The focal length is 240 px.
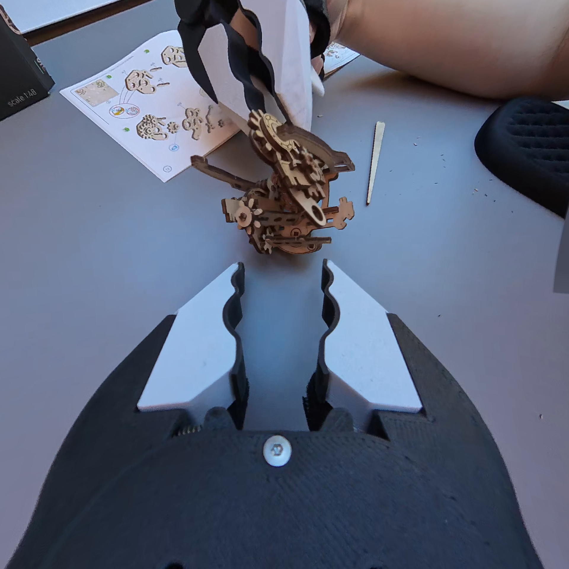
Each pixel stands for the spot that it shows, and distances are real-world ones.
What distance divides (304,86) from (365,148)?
4.94 inches

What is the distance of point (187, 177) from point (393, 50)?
0.239 meters

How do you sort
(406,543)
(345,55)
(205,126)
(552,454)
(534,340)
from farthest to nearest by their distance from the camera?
(345,55) → (205,126) → (534,340) → (552,454) → (406,543)

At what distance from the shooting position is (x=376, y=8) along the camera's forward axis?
210 millimetres

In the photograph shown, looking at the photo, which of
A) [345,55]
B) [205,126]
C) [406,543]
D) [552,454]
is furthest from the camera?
[345,55]

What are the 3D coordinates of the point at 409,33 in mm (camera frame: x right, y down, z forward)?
(117, -235, 223)

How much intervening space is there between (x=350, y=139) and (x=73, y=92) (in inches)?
9.96

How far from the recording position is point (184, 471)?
0.047 meters

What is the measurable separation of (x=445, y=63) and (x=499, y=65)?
53mm

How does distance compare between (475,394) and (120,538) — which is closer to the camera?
(120,538)

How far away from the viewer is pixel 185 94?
22.1cm

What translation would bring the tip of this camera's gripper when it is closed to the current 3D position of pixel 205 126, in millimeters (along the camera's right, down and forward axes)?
(-69, -126, 58)

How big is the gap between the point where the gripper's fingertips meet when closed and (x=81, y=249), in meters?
0.138

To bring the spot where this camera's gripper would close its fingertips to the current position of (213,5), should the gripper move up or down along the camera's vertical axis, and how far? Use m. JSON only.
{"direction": "up", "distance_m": 0.157}

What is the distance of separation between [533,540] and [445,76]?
379mm

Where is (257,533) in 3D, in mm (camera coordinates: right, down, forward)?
(-4, 42, 40)

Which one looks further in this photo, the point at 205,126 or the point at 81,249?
the point at 205,126

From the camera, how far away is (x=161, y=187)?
186 mm

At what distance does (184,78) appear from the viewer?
22.7cm

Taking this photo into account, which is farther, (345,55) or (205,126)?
(345,55)

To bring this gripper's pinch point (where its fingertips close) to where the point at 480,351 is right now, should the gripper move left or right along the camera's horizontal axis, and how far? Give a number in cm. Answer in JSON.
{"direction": "right", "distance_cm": 13.4}

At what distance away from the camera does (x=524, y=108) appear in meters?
0.242

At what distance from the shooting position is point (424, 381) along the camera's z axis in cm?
6.8

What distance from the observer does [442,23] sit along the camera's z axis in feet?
0.718

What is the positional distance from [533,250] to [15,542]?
37.2 cm

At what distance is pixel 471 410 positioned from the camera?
2.40 inches

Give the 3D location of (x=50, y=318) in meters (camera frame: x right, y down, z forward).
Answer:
(-0.141, 0.021, 0.144)
